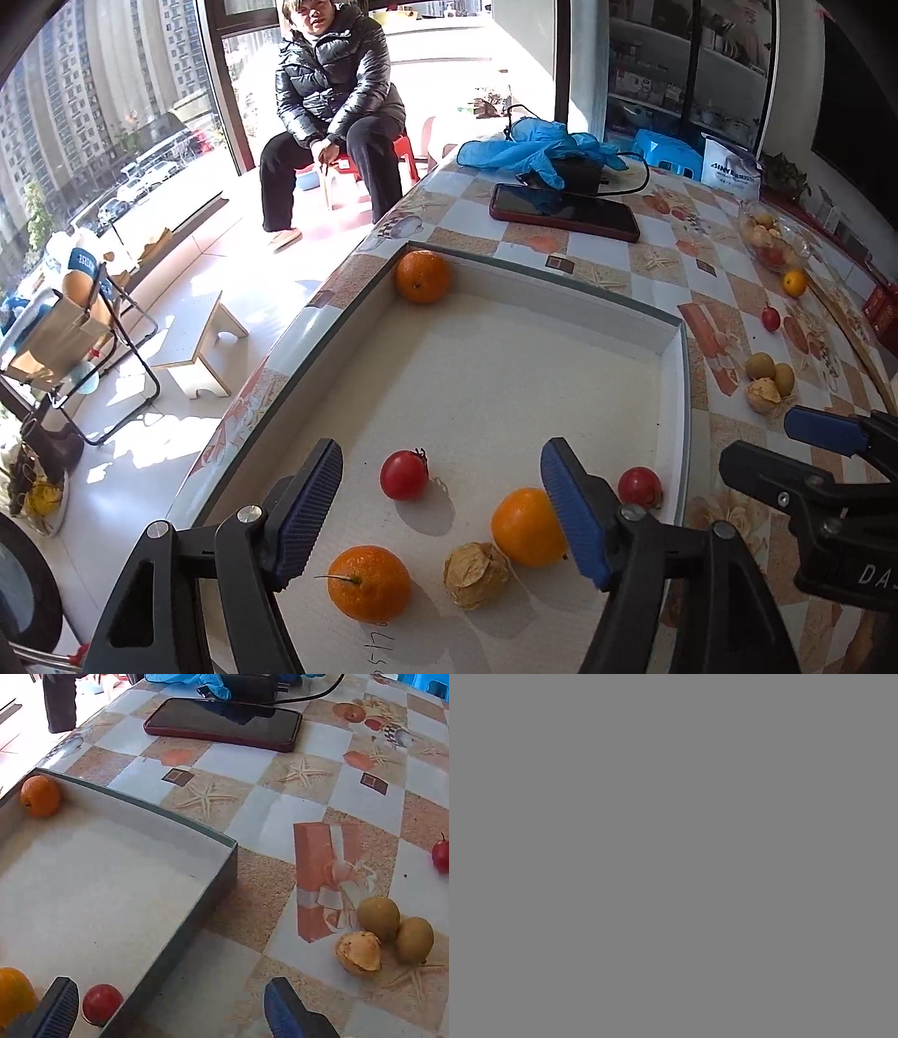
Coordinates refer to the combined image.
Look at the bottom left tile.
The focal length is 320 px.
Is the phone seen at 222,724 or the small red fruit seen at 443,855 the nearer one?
The small red fruit, by the look of it.

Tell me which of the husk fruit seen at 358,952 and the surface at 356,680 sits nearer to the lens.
The husk fruit seen at 358,952 is nearer the lens.

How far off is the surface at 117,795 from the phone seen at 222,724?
My estimate is 15 centimeters.

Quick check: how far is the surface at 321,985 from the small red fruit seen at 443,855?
It's about 13 centimeters.

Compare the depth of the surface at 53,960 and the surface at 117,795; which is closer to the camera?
The surface at 53,960 is nearer.

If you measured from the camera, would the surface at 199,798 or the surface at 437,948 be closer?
It's the surface at 437,948.

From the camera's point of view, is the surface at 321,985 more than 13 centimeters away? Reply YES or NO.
YES.

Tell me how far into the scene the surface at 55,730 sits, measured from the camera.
Depth: 125 centimeters.

